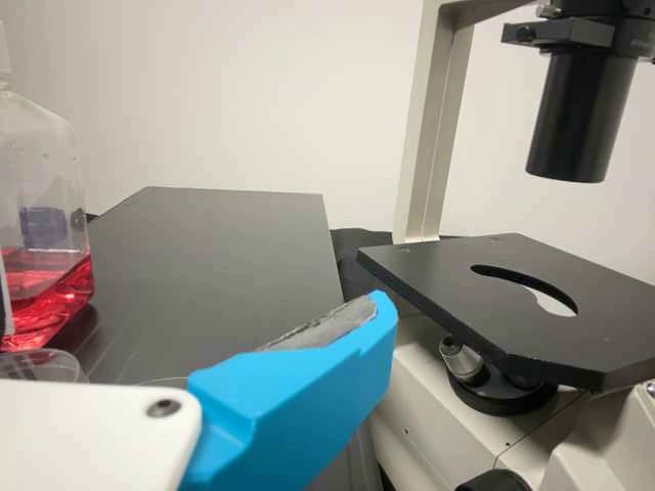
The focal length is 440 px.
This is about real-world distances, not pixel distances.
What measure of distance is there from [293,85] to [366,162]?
0.229 metres

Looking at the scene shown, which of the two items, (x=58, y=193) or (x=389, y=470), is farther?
(x=389, y=470)

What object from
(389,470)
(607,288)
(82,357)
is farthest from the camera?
(389,470)

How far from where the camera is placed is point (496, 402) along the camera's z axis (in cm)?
29.5

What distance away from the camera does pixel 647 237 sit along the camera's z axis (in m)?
1.065

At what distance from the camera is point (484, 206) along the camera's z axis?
3.395ft

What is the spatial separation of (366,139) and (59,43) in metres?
0.657

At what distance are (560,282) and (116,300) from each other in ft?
0.999

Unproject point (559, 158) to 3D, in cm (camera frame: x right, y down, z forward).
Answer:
(13.8, -5.2, 26.3)

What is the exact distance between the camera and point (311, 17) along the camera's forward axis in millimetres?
901

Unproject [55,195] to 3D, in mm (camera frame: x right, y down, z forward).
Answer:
(-144, -27, 242)

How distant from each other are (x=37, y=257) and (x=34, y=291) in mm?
17

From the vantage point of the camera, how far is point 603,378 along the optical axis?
0.692ft

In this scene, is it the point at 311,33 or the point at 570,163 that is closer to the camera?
the point at 570,163

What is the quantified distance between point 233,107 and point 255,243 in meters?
0.625

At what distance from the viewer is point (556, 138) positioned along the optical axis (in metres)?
0.262

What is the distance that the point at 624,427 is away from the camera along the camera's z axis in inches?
9.01

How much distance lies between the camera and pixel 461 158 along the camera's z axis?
0.994 meters

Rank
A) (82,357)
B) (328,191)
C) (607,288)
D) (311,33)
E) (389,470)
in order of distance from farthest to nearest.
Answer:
(328,191), (311,33), (389,470), (607,288), (82,357)

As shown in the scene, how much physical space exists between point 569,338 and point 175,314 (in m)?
0.230

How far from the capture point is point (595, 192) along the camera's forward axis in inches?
40.41

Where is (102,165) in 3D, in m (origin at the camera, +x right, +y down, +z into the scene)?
(-0.491, -0.181, 1.001)

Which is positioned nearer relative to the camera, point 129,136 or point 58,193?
point 58,193
